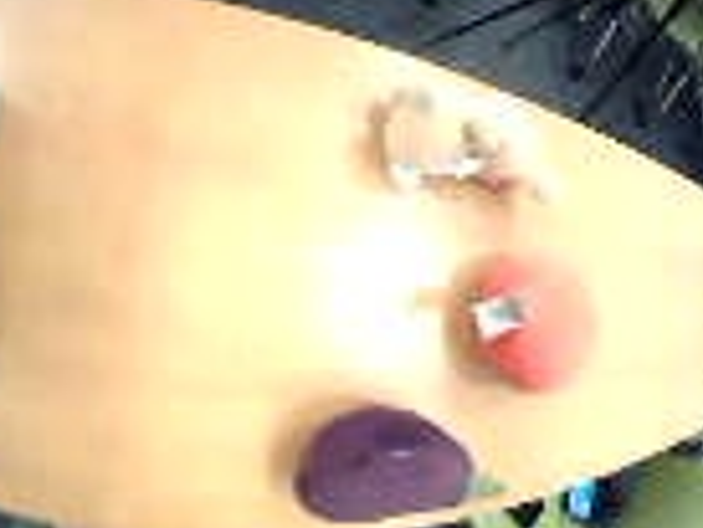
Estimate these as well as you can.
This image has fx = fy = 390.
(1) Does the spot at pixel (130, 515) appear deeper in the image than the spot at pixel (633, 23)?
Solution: No
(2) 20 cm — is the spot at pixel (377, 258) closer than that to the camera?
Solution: No
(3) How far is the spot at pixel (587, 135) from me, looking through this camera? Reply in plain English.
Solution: The camera sees the spot at pixel (587, 135) at a depth of 44.1 cm.
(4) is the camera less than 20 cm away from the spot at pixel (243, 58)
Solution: No
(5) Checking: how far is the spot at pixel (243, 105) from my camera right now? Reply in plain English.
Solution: The distance from the camera to the spot at pixel (243, 105) is 30.2 cm.
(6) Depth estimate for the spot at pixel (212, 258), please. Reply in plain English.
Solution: The range from the camera to the spot at pixel (212, 258) is 29.1 cm.
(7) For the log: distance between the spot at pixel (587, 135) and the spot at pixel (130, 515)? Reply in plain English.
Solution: distance from the spot at pixel (587, 135) to the spot at pixel (130, 515) is roughly 64.7 cm
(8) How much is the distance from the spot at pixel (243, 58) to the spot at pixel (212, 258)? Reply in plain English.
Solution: The spot at pixel (243, 58) and the spot at pixel (212, 258) sit about 17.5 cm from each other.
